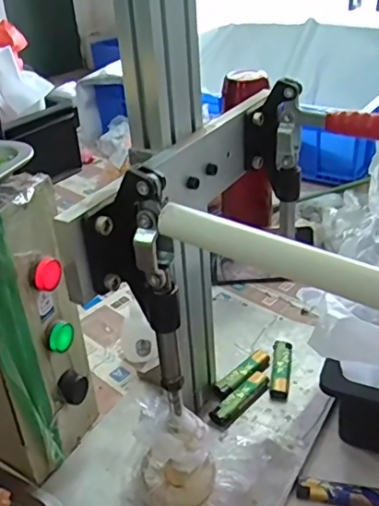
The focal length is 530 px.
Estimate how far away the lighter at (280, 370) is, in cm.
60.5
